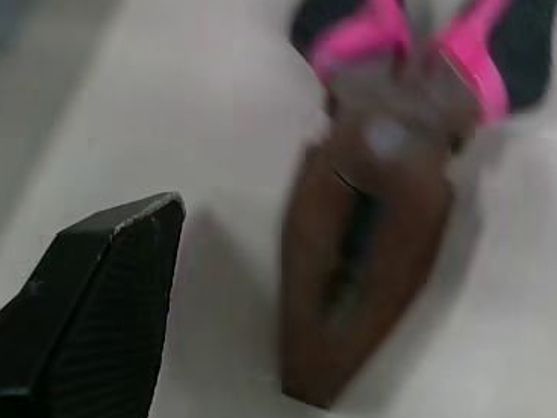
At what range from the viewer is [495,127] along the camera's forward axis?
0.109 meters

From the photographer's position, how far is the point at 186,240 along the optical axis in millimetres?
107

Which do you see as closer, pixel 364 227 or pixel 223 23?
pixel 364 227

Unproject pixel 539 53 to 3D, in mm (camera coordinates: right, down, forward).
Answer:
(50, -30, 109)

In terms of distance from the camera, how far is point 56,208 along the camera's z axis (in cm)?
11.0

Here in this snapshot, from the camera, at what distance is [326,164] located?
0.329ft

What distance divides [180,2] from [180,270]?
0.184 feet

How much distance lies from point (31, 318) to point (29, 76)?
2.66 inches

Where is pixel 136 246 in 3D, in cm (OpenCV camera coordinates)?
(-1.9, 0.5, 8.3)

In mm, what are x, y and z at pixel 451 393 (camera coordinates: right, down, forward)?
(28, 30, 96)

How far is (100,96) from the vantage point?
0.117 meters

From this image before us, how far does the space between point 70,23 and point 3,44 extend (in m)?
0.013

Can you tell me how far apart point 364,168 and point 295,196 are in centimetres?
1.2

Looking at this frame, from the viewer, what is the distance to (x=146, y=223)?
88 mm

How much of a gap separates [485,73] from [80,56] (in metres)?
0.078

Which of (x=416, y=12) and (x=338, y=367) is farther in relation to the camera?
(x=416, y=12)

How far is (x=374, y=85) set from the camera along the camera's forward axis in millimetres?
104

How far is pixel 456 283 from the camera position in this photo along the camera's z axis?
101 mm

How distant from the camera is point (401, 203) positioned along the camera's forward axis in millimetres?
97
